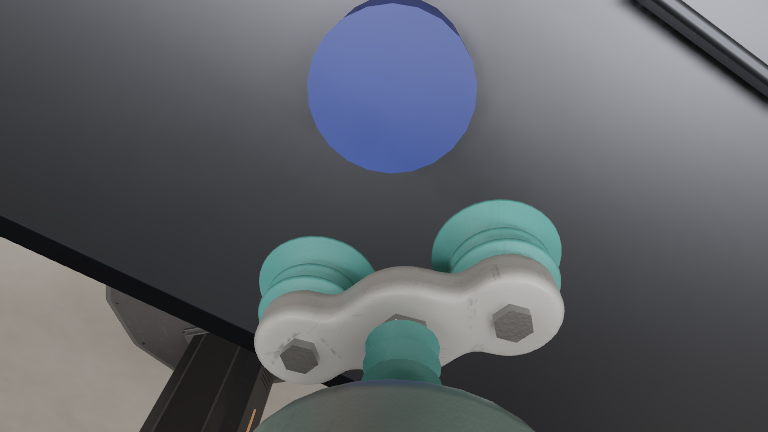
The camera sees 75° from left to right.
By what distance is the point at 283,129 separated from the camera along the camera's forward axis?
1.082ft

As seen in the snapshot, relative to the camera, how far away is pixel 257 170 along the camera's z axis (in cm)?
34.5

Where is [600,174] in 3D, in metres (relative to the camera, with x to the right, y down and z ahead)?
(0.144, -0.028, 0.332)

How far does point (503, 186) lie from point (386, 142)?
0.104m

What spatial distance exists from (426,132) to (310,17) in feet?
0.330

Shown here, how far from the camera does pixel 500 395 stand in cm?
43.3

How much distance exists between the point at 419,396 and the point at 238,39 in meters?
0.289

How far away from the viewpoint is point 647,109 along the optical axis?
31.0 centimetres

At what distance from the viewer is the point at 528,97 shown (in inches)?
12.25

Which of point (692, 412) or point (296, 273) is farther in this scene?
point (692, 412)

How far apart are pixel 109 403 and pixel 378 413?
6.775ft

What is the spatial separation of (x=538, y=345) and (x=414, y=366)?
0.033m

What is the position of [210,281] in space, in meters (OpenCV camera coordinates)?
(-0.136, 0.051, 0.393)

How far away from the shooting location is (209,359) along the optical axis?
1127mm

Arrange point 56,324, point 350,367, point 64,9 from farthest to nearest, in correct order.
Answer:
point 56,324, point 64,9, point 350,367

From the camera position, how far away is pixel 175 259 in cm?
38.4

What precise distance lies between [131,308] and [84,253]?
94.1 cm

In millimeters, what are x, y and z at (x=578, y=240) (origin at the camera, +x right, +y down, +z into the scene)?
(139, 17, 357)

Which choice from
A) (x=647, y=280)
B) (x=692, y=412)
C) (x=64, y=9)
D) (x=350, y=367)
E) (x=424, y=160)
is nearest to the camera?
(x=350, y=367)

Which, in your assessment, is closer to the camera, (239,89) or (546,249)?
(546,249)

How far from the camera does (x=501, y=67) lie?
0.996ft

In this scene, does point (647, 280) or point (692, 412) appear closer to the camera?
point (647, 280)

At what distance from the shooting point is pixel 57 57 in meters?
0.316
